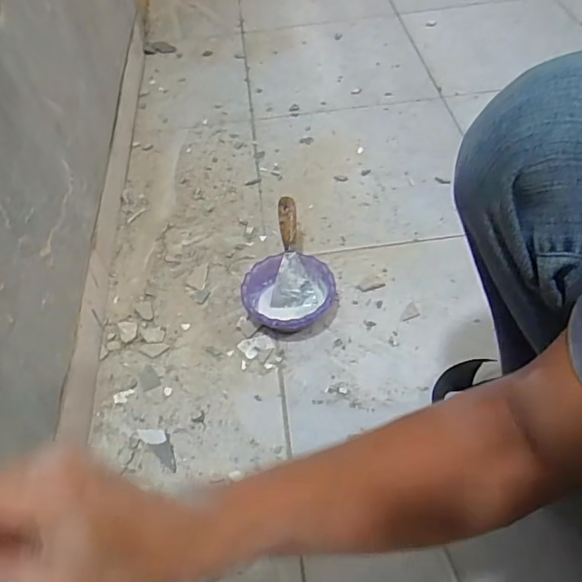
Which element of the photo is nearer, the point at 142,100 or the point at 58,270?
the point at 58,270

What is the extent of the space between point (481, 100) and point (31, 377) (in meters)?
0.99

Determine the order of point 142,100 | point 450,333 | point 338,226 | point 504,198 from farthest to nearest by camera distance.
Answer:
point 142,100 > point 338,226 > point 450,333 > point 504,198

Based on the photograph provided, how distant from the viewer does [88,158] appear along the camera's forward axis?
0.79 meters

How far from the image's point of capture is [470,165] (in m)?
0.35

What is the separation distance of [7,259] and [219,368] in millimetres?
307

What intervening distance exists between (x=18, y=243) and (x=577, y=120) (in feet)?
1.70

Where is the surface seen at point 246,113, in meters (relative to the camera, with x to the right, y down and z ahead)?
(-0.093, -0.375, 1.120)

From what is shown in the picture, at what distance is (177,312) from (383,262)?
0.33m

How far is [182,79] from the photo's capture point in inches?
47.93

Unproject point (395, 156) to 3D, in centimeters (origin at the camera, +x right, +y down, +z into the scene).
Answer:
(19.5, -25.1, 99.2)

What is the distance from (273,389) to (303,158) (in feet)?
1.59

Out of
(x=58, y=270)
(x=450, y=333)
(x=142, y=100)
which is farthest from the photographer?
(x=142, y=100)

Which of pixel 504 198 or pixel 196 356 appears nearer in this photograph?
pixel 504 198

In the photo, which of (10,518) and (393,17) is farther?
(393,17)

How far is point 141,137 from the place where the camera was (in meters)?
1.11

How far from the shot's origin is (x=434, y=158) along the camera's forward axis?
3.208 ft

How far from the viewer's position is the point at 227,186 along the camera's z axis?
3.234 feet

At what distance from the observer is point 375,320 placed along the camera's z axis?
764 mm

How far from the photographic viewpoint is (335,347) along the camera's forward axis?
73.7 cm

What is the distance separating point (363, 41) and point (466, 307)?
2.684 feet

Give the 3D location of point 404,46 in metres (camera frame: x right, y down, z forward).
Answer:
(0.269, -0.580, 1.261)

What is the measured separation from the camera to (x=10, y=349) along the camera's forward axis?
51.8 centimetres
